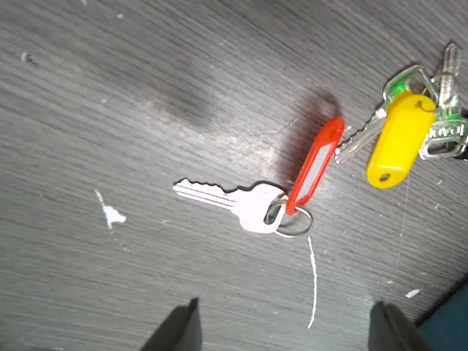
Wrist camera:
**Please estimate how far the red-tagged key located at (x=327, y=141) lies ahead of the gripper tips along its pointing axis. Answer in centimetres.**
6.1 centimetres

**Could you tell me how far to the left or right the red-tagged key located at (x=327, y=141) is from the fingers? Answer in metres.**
right: 0.021 metres

